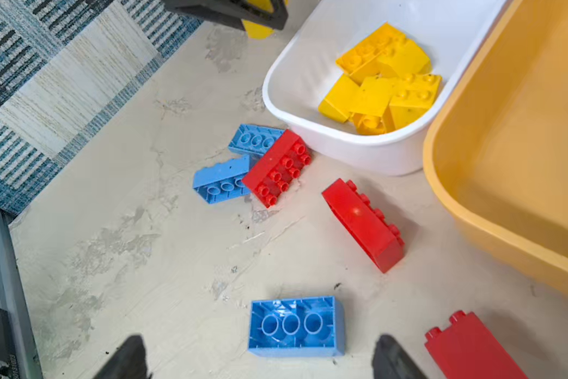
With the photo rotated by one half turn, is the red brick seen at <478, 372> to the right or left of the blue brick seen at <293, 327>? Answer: left
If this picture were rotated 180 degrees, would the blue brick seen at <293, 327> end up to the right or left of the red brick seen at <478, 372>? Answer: right
